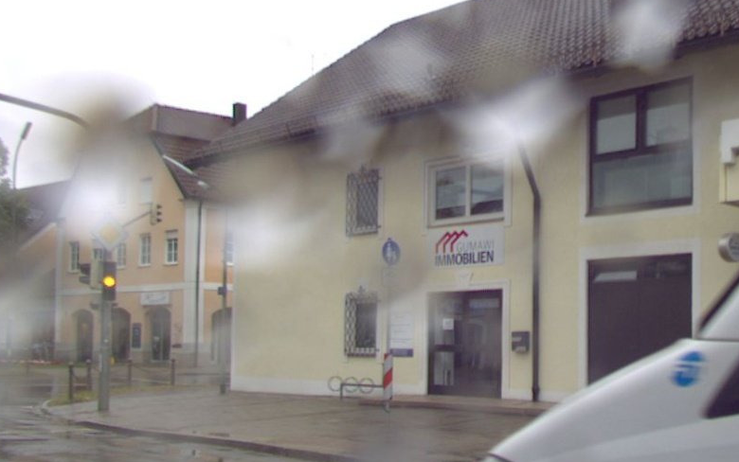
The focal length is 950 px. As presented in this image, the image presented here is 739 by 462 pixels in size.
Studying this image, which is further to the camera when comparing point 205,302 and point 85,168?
point 85,168

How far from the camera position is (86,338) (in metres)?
57.8

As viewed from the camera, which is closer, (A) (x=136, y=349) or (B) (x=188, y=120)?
(A) (x=136, y=349)

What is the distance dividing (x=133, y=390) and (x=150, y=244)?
73.9ft

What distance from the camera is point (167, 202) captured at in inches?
1901

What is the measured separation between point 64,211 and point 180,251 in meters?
11.0

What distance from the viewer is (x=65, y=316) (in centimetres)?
5407

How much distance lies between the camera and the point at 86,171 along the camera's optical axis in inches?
2122

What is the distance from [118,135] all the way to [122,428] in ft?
124

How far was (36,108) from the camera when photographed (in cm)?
2004

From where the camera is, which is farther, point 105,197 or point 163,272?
point 105,197

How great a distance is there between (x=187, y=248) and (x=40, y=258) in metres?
17.4

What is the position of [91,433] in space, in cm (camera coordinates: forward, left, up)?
(1659, 468, -339)

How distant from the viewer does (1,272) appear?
169ft

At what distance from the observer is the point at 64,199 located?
5460cm

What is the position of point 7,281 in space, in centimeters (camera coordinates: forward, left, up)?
(5045, 1808, -268)

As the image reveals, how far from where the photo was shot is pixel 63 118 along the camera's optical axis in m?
20.5

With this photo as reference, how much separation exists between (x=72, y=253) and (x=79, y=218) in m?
2.07

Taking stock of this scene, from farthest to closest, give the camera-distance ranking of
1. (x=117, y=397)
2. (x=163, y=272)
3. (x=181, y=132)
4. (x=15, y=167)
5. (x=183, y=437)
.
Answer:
(x=181, y=132) > (x=163, y=272) > (x=15, y=167) > (x=117, y=397) > (x=183, y=437)

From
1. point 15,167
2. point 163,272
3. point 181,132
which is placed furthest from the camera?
point 181,132

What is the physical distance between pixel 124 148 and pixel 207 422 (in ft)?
119

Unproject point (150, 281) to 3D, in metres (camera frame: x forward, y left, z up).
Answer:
(48.75, 10.69, -2.59)

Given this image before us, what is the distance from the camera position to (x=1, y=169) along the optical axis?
5134 cm
